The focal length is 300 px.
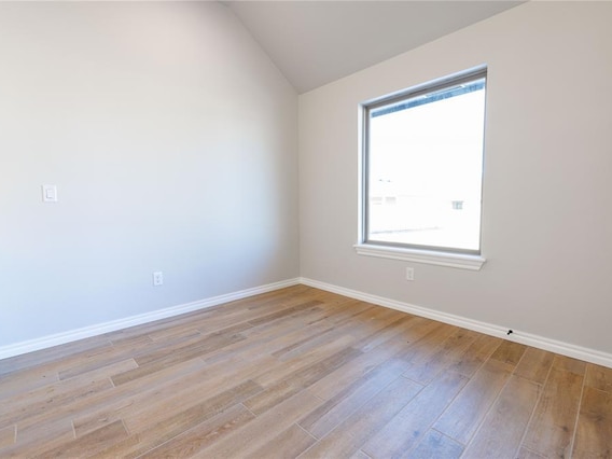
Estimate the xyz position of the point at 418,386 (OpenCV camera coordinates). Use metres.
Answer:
(0.62, 0.87, 1.67)

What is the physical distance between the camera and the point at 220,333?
2.37 metres

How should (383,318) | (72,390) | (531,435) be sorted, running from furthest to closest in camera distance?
(383,318) > (72,390) > (531,435)

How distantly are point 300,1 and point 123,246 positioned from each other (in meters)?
2.63

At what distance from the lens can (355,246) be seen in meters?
3.23

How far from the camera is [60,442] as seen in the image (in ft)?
4.22

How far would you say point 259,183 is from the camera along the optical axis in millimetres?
3377

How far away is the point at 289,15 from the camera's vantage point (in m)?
2.84

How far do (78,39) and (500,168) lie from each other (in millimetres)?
3244

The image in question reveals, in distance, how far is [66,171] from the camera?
2184 mm

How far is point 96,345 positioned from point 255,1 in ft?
10.8

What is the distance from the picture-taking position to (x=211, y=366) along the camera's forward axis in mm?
1883

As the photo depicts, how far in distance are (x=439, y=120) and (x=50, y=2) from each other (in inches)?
122

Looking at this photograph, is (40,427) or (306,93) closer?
(40,427)

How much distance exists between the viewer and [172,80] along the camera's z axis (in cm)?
267

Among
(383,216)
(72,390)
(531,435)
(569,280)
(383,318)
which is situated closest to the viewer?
(531,435)

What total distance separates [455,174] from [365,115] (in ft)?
3.73

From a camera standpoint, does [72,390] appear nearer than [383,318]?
Yes

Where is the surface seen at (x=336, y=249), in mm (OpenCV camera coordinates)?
(350, 229, 3428)

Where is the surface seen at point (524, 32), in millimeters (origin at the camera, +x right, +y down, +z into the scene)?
(1480, -1334, 2045)

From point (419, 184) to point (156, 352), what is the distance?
2.65 meters

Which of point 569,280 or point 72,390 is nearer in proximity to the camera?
point 72,390

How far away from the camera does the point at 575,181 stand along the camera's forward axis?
75.3 inches
